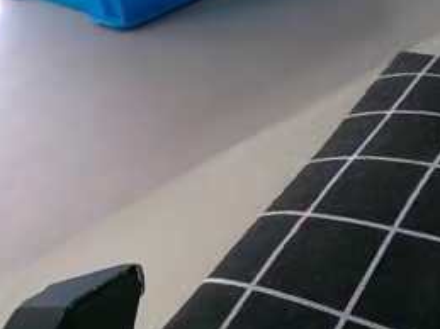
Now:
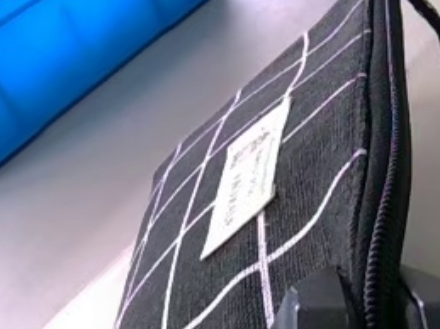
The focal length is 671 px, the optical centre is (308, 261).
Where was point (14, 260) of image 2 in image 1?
[212, 88]
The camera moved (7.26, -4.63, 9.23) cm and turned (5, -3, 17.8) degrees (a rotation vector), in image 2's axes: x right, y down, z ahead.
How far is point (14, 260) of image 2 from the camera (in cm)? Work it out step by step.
Match in image 1: (212, 88)
Lens distortion: small
Without the rotation = (212, 88) rotated by (-5, 3, -17.8) degrees = (210, 181)
Disparity in x = 210 - 14 = 196 px
Pixels from centre = 210 - 308 = -98 px
Depth = (focal length * move right - pixels from centre * move ahead) / disparity = (671 * 7.26 - (-98) * 9.23) / 196 = (4871.46 - (-904.54)) / 196 = 5776 / 196 = 29.5 cm
